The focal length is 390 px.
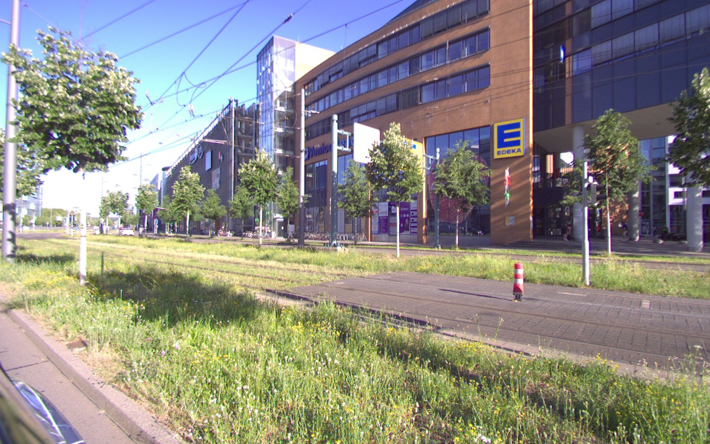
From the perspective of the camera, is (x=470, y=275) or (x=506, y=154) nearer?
(x=470, y=275)

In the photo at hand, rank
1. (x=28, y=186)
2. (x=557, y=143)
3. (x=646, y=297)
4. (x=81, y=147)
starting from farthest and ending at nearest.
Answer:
(x=557, y=143)
(x=28, y=186)
(x=646, y=297)
(x=81, y=147)

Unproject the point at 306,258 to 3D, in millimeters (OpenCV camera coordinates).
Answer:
(-2283, 1709, 18286)

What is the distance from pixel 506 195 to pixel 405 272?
2086 cm

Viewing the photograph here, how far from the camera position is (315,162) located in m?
53.0

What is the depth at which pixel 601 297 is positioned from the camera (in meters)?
9.23

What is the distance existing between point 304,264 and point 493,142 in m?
23.0

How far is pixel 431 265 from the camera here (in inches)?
561

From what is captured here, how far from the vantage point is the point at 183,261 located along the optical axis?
62.4 ft

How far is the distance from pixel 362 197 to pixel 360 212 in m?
1.46

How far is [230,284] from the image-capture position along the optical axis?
34.6 ft

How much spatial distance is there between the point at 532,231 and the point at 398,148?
19.7 m

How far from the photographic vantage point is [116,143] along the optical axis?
8305 mm

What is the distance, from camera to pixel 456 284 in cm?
1152

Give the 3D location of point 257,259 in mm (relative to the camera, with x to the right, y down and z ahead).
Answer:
(-5105, 1920, 20318)

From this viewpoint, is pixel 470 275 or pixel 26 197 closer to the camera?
pixel 470 275

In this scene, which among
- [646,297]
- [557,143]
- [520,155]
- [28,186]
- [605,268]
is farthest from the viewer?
[557,143]

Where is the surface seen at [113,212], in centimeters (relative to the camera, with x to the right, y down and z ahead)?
(-3024, -114, 4796)

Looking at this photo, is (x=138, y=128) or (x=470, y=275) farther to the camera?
(x=470, y=275)

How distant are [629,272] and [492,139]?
22990 millimetres

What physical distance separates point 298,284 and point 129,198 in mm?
46421

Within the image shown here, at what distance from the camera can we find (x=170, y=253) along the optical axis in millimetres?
24248

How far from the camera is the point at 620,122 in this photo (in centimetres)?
2174
